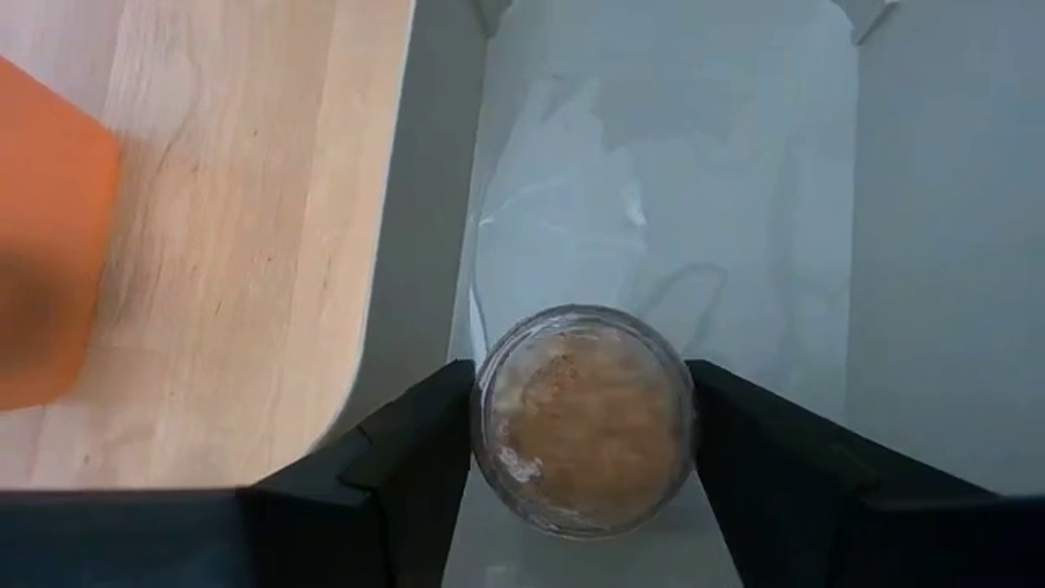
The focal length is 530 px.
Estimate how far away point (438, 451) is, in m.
0.080
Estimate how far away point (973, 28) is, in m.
0.119
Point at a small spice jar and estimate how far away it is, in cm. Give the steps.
Pixel: (582, 422)
Edge pixels: (582, 306), (582, 538)
Span in the image = 538 − 306 = 232 px
Real span ≈ 3.7 cm
Depth = focal length × real span ÷ span in the image = 530 × 3.7 ÷ 232 = 8.5 cm
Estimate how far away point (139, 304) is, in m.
0.195
